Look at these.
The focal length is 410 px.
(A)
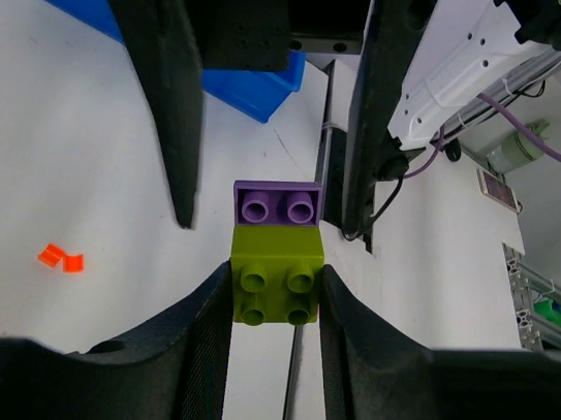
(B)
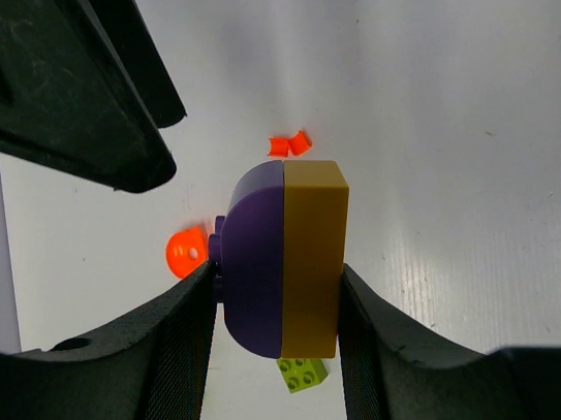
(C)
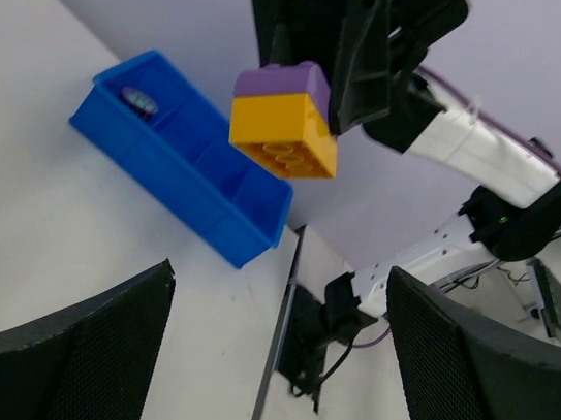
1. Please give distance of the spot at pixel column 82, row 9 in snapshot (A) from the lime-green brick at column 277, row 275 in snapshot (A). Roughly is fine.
~517 mm
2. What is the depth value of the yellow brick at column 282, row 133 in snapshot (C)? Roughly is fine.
~157 mm
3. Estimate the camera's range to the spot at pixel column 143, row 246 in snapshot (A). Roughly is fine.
~434 mm
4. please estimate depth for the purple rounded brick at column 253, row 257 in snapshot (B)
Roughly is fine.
~127 mm
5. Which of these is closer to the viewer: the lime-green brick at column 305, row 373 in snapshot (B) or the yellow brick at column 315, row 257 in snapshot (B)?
the yellow brick
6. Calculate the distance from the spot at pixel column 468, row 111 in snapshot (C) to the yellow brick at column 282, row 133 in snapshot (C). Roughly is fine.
~303 mm
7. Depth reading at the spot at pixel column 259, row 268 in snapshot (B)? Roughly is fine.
~128 mm
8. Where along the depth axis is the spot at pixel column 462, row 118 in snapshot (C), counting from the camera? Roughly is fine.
~377 mm
